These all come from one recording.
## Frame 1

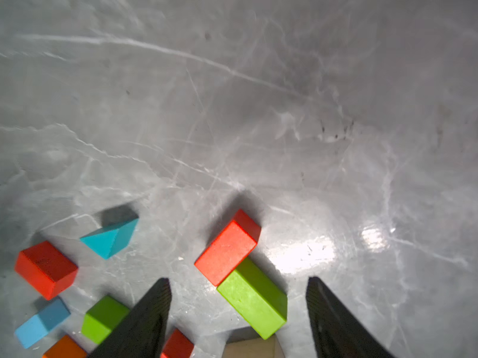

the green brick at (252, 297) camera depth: 18.4 centimetres
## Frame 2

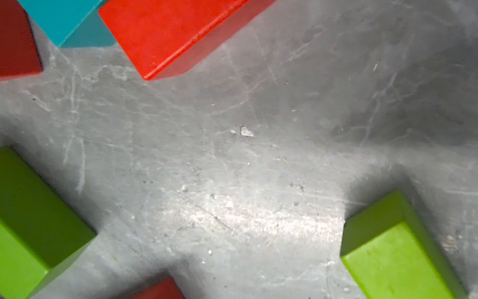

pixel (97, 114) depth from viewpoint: 18.4 centimetres
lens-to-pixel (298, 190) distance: 16.3 centimetres
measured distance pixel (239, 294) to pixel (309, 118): 9.3 centimetres
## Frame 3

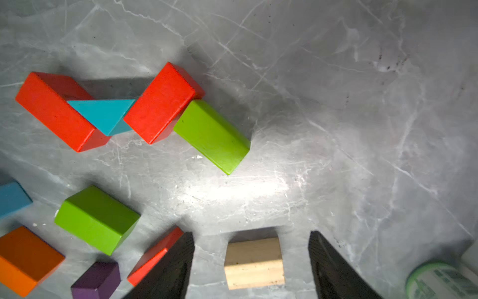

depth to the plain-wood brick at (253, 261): 17.1 centimetres
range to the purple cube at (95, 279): 18.8 centimetres
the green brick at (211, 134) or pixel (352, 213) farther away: pixel (352, 213)
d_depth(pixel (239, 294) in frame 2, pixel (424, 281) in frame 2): 6.0 centimetres
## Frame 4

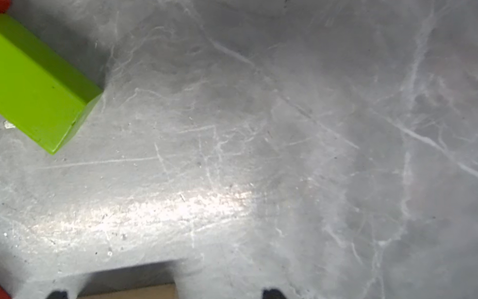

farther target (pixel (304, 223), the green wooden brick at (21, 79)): pixel (304, 223)
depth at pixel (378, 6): 17.9 centimetres
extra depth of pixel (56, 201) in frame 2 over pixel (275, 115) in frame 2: 4.1 centimetres
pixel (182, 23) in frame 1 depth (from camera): 18.8 centimetres
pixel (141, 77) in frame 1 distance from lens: 20.3 centimetres
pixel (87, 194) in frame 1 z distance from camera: 23.8 centimetres
